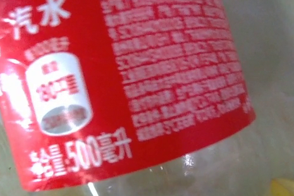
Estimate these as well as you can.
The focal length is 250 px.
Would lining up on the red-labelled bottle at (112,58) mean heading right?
nope

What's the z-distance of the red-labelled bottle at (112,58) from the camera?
42 mm

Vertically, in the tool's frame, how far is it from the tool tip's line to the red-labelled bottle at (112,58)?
up by 60 mm

